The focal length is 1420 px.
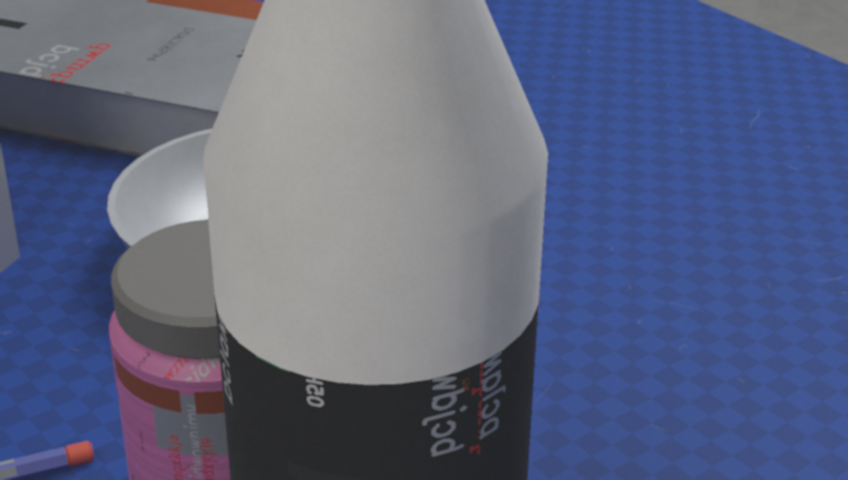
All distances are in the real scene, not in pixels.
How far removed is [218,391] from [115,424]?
11.8 centimetres

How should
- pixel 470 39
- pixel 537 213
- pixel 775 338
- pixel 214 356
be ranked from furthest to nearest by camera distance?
pixel 775 338, pixel 214 356, pixel 537 213, pixel 470 39

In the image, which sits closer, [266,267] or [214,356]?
[266,267]

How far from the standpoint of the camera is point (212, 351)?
16.26 inches

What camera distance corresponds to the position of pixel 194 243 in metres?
0.442

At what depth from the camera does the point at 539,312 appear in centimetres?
58.3

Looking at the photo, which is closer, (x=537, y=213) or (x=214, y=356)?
(x=537, y=213)

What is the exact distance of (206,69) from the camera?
0.698 metres

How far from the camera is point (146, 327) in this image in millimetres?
413

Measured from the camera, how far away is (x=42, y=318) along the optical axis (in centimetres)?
57.7

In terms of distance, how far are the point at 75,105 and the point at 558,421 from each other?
0.306m

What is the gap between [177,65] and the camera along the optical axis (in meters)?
0.702

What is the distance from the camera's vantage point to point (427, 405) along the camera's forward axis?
306mm

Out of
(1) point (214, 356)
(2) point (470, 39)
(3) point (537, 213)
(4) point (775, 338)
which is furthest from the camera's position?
(4) point (775, 338)

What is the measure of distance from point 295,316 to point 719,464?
0.838 feet

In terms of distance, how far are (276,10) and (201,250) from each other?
0.166m

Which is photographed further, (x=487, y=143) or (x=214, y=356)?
(x=214, y=356)

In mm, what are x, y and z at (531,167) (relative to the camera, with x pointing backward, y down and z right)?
(-300, -15, 23)

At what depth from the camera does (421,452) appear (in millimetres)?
313

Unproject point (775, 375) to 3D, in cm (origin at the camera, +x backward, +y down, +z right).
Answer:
(-54.9, 5.3, 13.6)

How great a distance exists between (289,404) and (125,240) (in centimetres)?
27.3

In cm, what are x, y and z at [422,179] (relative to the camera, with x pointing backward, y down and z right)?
(-28.1, -1.2, 0.0)
